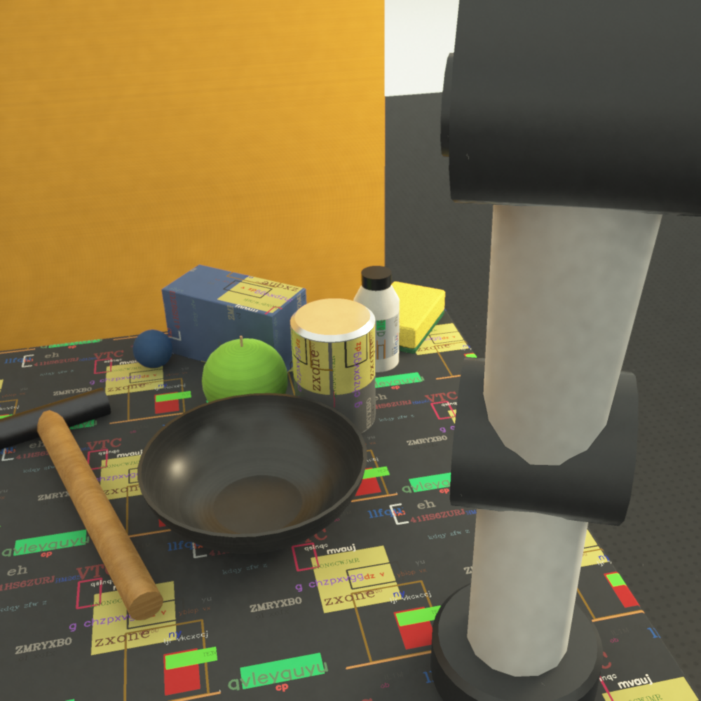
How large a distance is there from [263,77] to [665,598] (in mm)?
1351

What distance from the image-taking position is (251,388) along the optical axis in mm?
757

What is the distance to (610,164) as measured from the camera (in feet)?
0.84

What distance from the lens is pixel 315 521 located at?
24.00 inches

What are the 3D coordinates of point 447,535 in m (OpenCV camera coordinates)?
(0.076, 0.144, 0.667)

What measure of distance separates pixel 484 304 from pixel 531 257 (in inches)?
104.00

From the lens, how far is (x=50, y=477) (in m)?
0.74

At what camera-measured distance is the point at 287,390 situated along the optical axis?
0.84 metres

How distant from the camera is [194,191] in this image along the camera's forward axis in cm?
118.8

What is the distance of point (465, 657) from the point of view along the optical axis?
52.6 cm

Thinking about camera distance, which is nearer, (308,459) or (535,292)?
(535,292)

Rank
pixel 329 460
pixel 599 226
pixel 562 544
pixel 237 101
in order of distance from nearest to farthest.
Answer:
pixel 599 226 < pixel 562 544 < pixel 329 460 < pixel 237 101

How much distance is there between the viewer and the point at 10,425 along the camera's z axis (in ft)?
2.50

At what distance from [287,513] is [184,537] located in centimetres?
9.6

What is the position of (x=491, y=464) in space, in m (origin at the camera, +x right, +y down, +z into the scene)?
(0.070, 0.057, 0.427)

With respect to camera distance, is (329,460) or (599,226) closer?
(599,226)

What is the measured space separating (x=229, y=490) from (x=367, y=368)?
0.16 meters
